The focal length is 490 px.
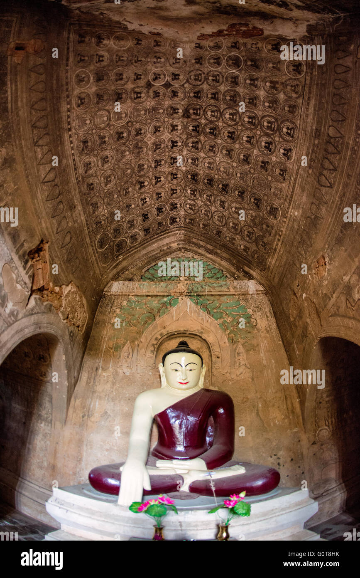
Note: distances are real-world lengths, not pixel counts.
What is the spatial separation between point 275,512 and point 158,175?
4.83 meters

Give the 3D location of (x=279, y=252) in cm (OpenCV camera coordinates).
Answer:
(148, -54, 729)

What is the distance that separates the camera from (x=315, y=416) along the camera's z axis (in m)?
7.47

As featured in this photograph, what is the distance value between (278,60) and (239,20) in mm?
664

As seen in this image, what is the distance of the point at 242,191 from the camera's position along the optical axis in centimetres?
715

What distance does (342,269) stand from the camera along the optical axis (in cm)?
580

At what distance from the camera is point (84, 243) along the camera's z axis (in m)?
7.18

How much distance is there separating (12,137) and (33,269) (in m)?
1.63

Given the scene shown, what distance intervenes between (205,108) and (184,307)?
317 cm

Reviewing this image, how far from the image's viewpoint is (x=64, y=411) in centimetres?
746

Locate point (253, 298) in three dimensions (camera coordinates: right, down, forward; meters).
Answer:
(1.24, 0.16, 8.19)

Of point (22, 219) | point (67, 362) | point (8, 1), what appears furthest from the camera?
point (67, 362)

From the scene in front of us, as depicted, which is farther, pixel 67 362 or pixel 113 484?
pixel 67 362

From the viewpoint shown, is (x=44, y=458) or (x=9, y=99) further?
(x=44, y=458)

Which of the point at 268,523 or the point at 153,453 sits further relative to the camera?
the point at 153,453

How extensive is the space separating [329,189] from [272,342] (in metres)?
3.02

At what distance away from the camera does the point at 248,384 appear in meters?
7.65

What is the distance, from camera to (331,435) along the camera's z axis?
25.0 feet

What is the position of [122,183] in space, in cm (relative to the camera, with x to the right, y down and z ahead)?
(-83, -153, 710)

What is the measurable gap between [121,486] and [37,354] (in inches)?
120

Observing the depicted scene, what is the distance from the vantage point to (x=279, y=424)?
7.43 meters

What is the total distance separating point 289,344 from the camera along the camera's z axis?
7746 mm

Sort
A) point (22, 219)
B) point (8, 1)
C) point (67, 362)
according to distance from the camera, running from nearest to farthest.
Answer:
point (8, 1) < point (22, 219) < point (67, 362)
